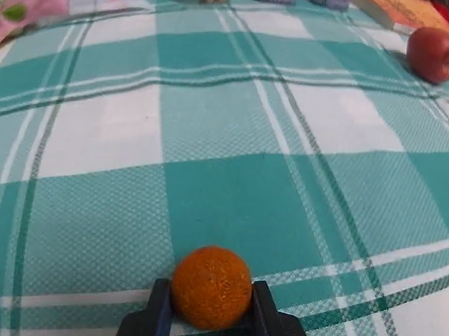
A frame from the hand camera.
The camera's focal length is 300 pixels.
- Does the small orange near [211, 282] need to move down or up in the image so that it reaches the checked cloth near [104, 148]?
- Up.
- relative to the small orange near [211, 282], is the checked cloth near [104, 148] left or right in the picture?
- Left.
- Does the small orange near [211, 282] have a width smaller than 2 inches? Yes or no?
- Yes.
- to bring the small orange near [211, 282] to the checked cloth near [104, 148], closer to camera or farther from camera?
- Farther.
